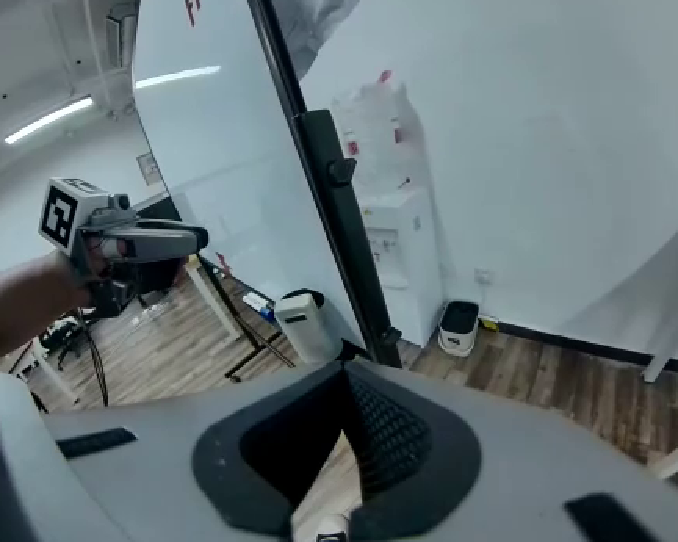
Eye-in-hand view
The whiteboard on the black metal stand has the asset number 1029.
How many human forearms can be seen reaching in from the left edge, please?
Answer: There is one forearm.
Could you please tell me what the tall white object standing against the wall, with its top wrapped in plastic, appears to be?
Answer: It appears to be a water dispenser.
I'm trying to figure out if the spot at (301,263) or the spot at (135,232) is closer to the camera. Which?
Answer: The spot at (135,232)
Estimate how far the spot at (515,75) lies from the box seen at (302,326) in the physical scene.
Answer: 102.8 centimeters
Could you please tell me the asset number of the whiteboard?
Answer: 1029
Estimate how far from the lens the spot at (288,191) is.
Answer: 26.4 centimeters
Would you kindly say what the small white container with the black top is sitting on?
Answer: The wooden floor
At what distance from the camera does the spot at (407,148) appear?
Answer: 98.0 centimeters
